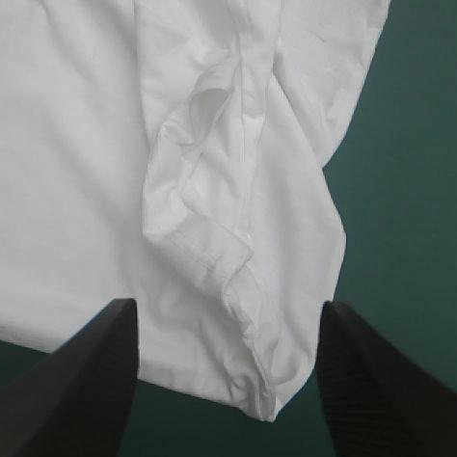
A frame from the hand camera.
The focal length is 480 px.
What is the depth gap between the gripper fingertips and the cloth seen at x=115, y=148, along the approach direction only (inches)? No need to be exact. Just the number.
8
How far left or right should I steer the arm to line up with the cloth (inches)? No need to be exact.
3 left
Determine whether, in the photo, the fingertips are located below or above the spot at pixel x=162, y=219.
below
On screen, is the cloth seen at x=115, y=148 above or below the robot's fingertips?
above
